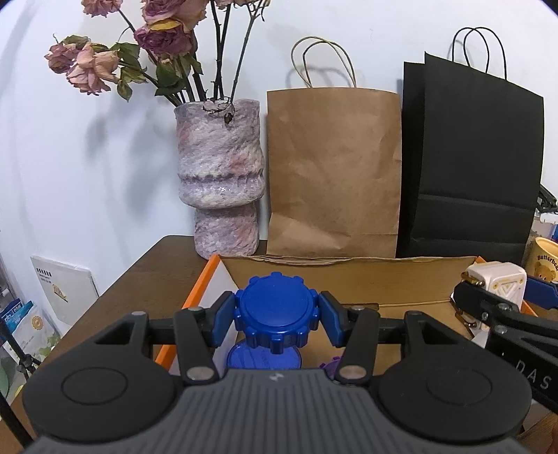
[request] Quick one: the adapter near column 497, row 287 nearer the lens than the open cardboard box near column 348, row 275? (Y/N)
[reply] Y
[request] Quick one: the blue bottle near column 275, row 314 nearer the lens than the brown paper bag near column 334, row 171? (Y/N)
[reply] Y
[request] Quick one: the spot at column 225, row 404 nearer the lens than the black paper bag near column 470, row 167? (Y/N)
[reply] Y
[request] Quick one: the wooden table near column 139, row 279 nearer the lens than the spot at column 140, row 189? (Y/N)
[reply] Y
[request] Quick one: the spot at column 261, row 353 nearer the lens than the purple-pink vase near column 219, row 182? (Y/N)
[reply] Y
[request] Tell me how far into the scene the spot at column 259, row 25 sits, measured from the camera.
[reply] It's about 33.5 cm away.
